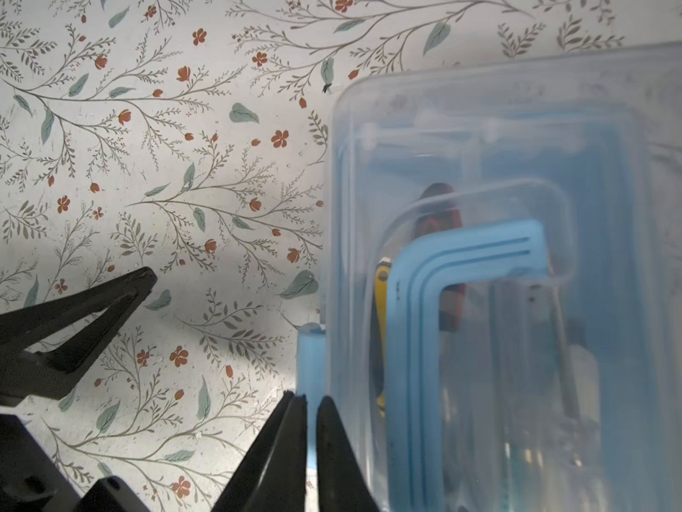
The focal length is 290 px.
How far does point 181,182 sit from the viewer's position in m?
0.257

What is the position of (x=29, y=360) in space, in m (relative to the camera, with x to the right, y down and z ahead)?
(-0.136, 0.043, 0.112)

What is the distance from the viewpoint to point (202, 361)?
0.775ft

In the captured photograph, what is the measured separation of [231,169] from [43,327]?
17.9 cm

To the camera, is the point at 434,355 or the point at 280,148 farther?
the point at 280,148

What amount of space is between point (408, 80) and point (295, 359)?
0.758ft

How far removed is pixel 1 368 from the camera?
103 mm

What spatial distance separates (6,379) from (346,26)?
323 mm

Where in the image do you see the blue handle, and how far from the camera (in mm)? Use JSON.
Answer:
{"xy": [466, 248], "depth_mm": 108}

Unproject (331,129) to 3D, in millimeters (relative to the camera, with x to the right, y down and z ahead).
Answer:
(-9, -100, 241)

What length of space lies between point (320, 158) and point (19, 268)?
325 millimetres

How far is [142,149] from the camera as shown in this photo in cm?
26.5

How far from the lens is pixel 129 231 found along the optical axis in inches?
10.07

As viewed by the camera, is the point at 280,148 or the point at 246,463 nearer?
the point at 246,463

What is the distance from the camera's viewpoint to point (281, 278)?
0.783 ft

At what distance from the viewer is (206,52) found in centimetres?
27.1

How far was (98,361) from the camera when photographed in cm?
24.4

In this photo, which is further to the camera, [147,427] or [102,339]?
[147,427]

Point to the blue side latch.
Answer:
(310,350)
